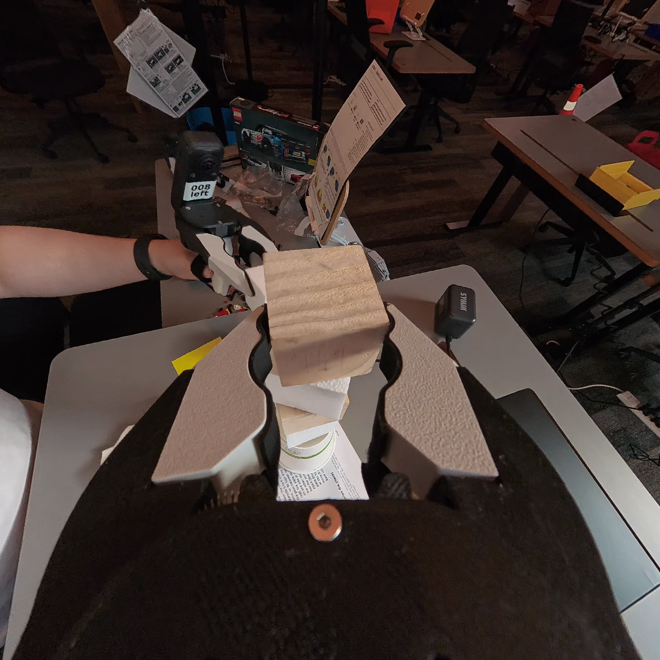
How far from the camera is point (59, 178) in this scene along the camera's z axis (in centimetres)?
213.5

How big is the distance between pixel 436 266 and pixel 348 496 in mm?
1989

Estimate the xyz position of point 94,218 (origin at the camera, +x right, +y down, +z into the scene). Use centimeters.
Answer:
(-166.4, -79.1, 195.8)

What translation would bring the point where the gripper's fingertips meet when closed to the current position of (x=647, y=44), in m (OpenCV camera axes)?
(4.181, -3.745, 3.496)

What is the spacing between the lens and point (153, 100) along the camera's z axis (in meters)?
1.837

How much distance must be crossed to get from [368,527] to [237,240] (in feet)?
1.306

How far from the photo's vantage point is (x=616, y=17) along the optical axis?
3.020 meters

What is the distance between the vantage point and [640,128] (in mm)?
3895

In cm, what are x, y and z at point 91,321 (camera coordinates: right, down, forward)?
(-87.4, -3.2, 101.7)

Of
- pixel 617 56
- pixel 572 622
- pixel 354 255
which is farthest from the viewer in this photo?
pixel 617 56

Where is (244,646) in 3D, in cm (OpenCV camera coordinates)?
(-1.2, 4.3, 3.8)

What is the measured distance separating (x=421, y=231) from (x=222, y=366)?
95.67 inches

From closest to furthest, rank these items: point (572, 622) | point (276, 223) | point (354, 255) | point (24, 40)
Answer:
point (572, 622) → point (354, 255) → point (276, 223) → point (24, 40)

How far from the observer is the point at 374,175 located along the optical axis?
2.607 m

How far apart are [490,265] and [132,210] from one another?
8.888 ft

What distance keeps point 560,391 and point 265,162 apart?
4.364ft

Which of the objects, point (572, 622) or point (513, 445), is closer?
point (572, 622)

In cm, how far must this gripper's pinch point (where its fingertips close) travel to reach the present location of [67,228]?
258.3

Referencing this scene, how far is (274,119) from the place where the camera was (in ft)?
3.541

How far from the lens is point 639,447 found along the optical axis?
1486 millimetres

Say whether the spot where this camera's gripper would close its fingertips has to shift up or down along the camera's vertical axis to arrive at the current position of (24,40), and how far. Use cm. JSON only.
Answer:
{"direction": "up", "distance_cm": 199.9}

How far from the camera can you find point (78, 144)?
2382 mm

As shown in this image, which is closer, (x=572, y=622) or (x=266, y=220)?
(x=572, y=622)

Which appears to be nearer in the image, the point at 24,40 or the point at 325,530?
the point at 325,530

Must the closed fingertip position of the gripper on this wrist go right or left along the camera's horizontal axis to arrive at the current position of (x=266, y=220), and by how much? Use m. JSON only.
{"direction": "left", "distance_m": 0.260}

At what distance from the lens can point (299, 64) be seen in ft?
12.609

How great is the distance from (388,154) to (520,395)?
3060 millimetres
